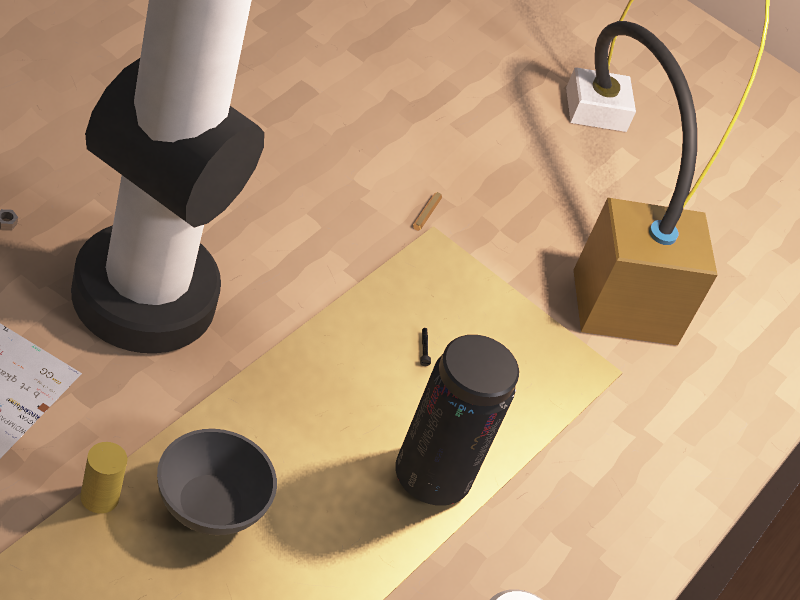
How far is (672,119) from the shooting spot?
5.780 ft

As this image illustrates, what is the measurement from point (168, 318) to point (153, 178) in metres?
0.157

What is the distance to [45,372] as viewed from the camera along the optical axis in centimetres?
137.4

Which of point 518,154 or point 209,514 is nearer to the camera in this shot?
point 209,514

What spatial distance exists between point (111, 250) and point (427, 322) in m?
0.283

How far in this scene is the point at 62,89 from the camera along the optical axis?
158.2 cm

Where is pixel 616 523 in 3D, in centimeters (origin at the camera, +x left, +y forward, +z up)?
(-17.5, 141.3, -18.0)

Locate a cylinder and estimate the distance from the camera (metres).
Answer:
(103,477), 1.265 metres

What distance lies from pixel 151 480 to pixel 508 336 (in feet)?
1.158

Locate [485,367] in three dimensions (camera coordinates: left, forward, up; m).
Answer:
(-0.063, 1.287, -0.050)

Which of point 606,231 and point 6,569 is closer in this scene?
point 6,569

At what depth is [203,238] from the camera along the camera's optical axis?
4.941ft

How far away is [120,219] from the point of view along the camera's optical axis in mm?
1349

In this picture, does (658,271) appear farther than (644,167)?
No

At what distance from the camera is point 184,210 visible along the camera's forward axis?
127.5 centimetres

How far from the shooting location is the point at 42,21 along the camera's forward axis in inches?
64.34

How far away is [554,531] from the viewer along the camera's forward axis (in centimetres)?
139.2

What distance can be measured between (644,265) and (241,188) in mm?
358
